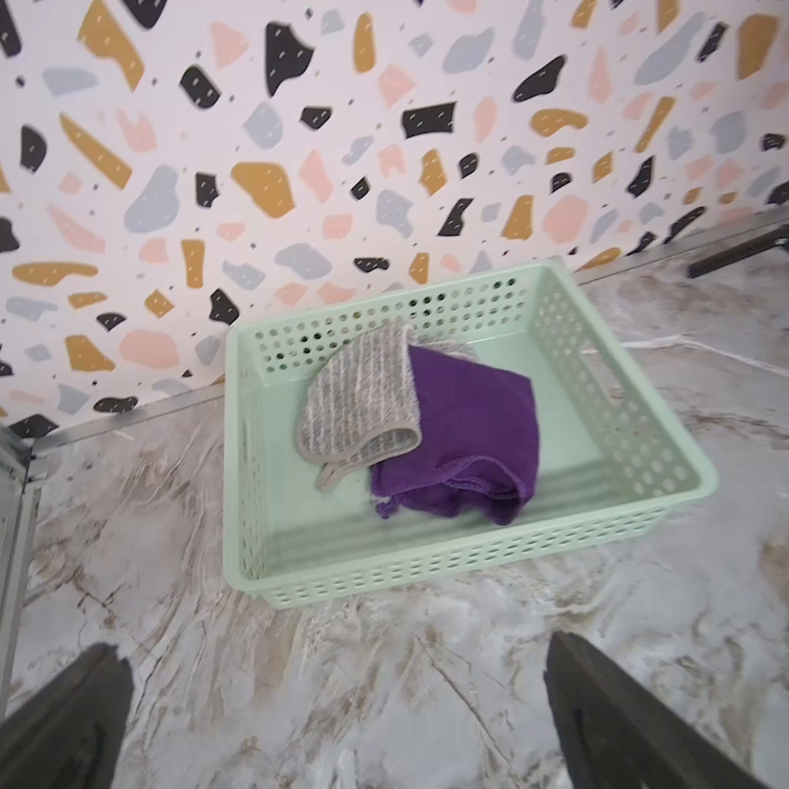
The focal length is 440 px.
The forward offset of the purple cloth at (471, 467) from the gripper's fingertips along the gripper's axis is 247 mm.
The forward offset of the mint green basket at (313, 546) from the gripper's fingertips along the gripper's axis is 227 mm.
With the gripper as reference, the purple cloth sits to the right.
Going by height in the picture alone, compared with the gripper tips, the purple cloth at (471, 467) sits higher.
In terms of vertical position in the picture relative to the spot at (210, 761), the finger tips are further up.
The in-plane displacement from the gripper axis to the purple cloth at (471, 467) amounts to 110 mm right and 123 mm down.
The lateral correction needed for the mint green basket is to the left.
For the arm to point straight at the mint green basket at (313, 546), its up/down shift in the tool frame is 187 mm down.
